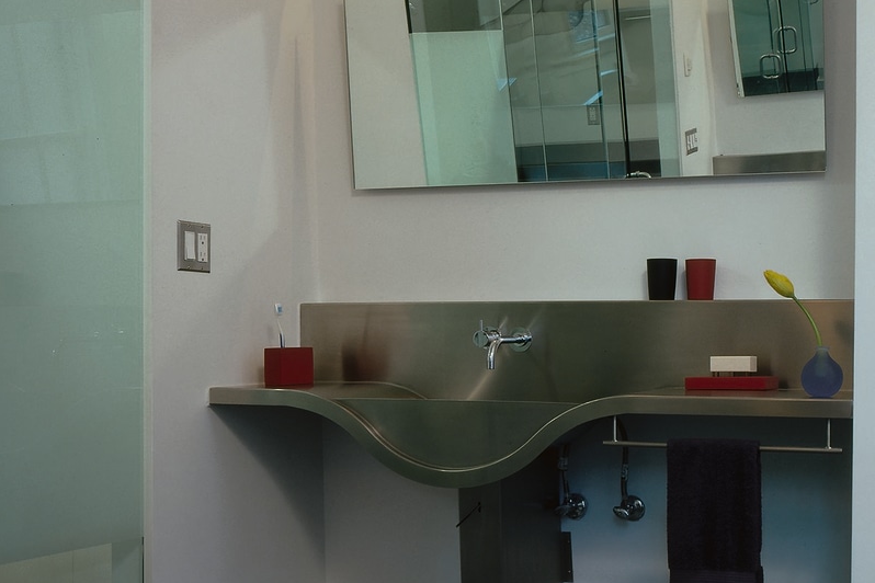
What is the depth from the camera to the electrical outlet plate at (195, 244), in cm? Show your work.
Edges: (194, 221), (193, 272)
Real size across the line of sight ≈ 12.5 cm
Apparent size = √((194 − 193)² + (272 − 221)²) = 51 px
Focal length ≈ 1340 px
Depth = focal length × real size ÷ apparent size = 1340 × 12.5 ÷ 51 = 328.4 cm
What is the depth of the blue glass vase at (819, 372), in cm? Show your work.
Edges: (822, 346), (822, 398)
Real size across the line of sight ≈ 11.8 cm
Apparent size = 398 − 346 = 52 px
Depth = focal length × real size ÷ apparent size = 1340 × 11.8 ÷ 52 = 304.1 cm
